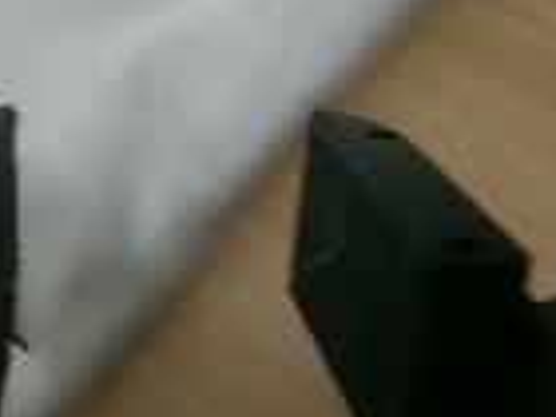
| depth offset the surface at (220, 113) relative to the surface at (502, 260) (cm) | 11.1 |
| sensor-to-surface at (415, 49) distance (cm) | 20.4 |
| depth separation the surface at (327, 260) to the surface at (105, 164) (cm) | 7.9 |
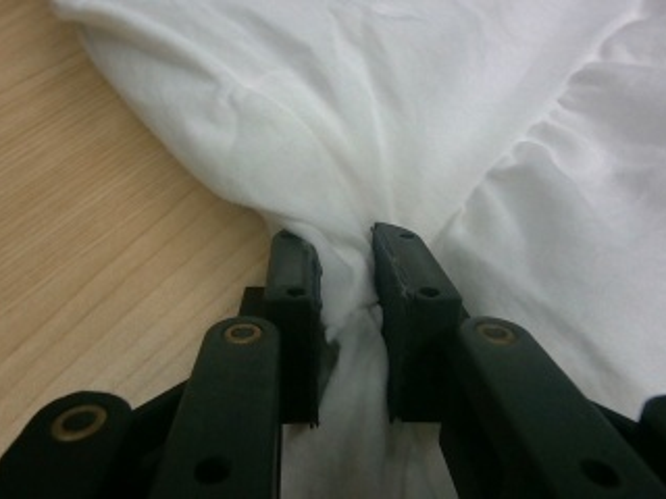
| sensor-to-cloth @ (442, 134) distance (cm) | 13.2 |
